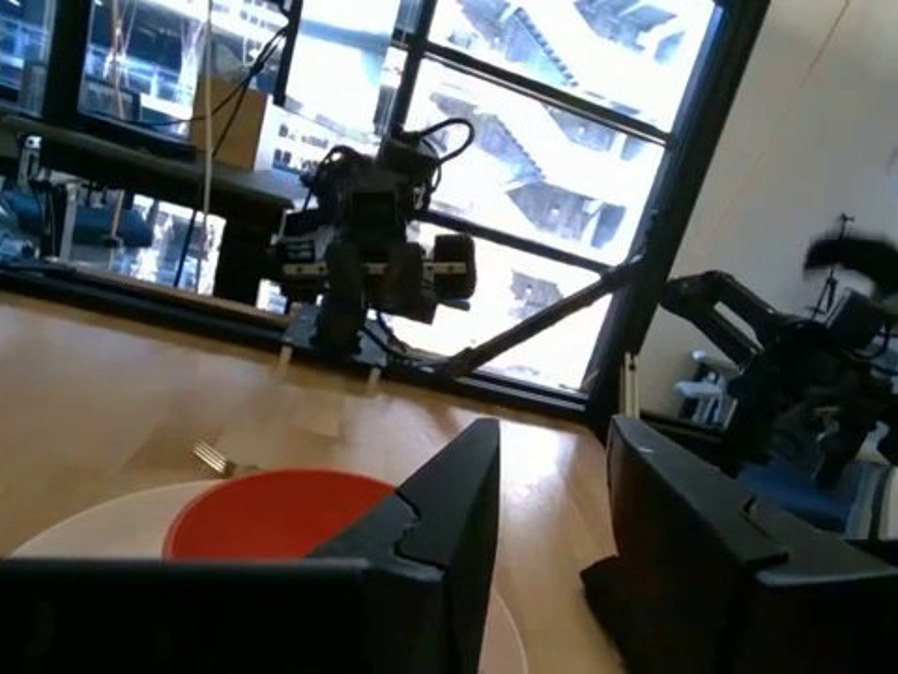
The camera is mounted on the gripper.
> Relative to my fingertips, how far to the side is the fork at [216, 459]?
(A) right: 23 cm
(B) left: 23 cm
(B)
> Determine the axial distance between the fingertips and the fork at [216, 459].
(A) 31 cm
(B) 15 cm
(A)
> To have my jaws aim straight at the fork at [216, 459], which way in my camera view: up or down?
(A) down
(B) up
(A)
